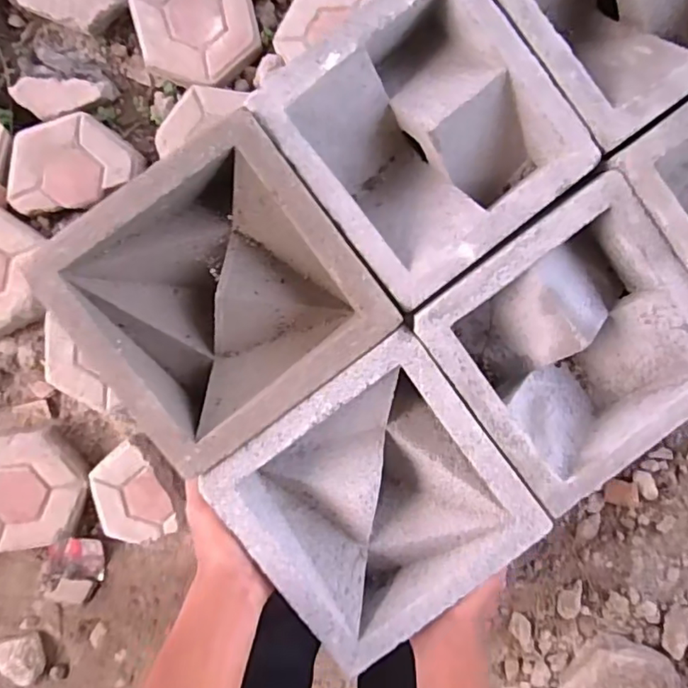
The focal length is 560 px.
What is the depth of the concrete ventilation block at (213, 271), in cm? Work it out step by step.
Edge pixels: (98, 377), (321, 208)
Real size ≈ 21.6 cm
Size in pixels = √((321 - 98)² + (377 - 208)²) = 280 px
Distance = focal length × real size / size in pixels = 560 × 21.6 / 280 = 43.2 cm
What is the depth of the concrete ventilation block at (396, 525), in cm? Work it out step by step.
Edge pixels: (270, 582), (479, 425)
Real size ≈ 21.4 cm
Size in pixels = √((479 - 270)² + (582 - 425)²) = 261 px
Distance = focal length × real size / size in pixels = 560 × 21.4 / 261 = 45.9 cm
